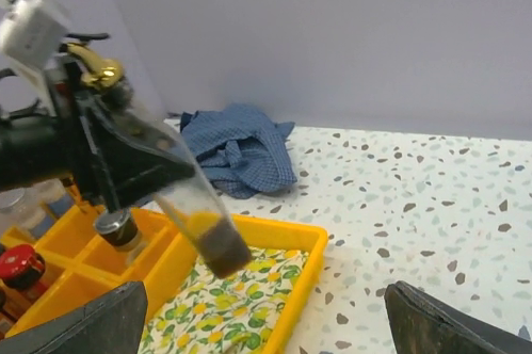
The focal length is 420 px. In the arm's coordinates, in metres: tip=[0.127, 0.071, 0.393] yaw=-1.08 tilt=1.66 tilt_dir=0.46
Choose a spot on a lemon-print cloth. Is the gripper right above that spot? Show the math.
Lemon-print cloth: pixel (200, 347)
Going straight down, the gripper lands: below the picture
Gap right in the picture ≈ -0.180 m
Gap up in the picture ≈ 0.185 m
Picture right, in the arm's axes = (cos(yaw), sin(yaw)) = (cos(-1.08), sin(-1.08)) = (0.471, -0.882)
Picture up, in the arm's axes = (-sin(yaw), cos(yaw)) = (0.882, 0.471)
Move = gap right × picture right + gap up × picture up = -0.180 × (0.471, -0.882) + 0.185 × (0.882, 0.471) = (0.078, 0.246) m
New position = tip + move = (0.127, 0.071) + (0.078, 0.246) = (0.205, 0.317) m
Length of the move = √(0.078² + 0.246²) = 0.258 m
Lined up (within 0.02 m)? 0.258 ≥ 0.02, so no
